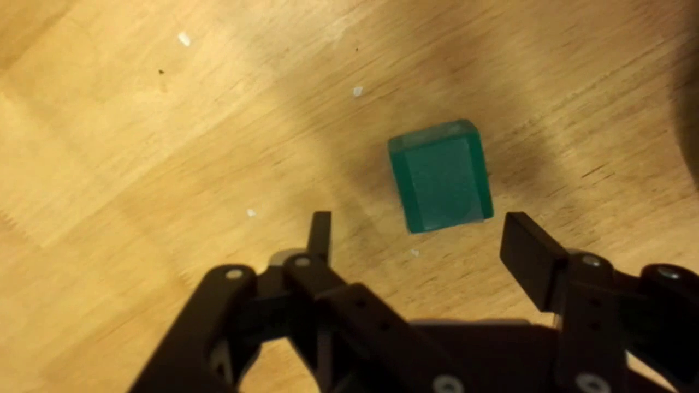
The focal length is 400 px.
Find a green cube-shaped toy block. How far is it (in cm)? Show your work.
Location: (438, 161)
Opposite edges: (397, 185), (484, 167)
Size in pixels = √((484 − 397)² + (185 − 167)²) = 89 px
Real size ≈ 3.7 cm
Distance = focal length × real size / size in pixels = 400 × 3.7 / 89 = 16.6 cm
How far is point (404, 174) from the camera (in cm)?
16.8
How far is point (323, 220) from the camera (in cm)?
14.9
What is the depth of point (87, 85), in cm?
19.6
